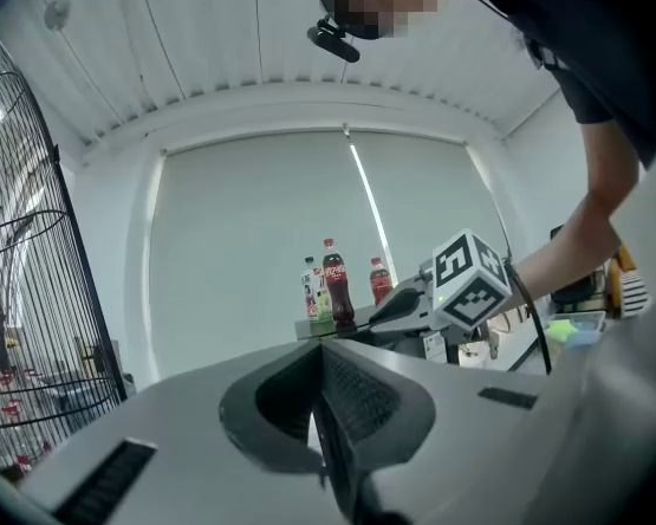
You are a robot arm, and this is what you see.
The depth of the spot at [468, 164] is 1.73 m.
The spot at [317, 225] appears at a camera distance of 1.24 m.
The spot at [465, 352] has a depth from the camera of 1.19 m.
